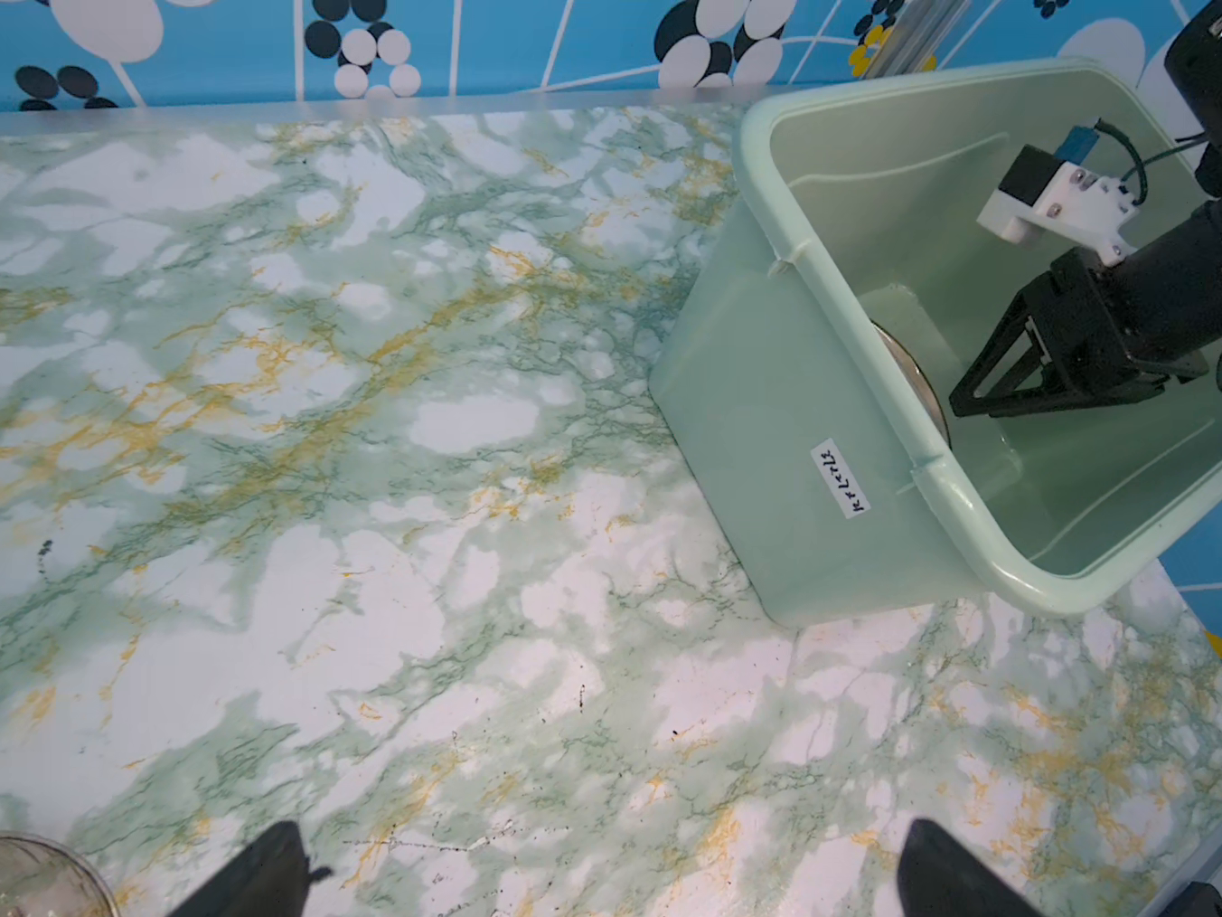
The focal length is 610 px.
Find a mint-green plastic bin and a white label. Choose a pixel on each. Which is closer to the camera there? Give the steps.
Mint-green plastic bin: pixel (836, 197), depth ≈ 37.8 cm
White label: pixel (824, 454), depth ≈ 30.8 cm
Comparison: 30.8 < 37.8
Answer: white label
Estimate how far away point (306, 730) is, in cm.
31.2
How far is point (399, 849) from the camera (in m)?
0.307
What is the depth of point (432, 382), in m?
0.399
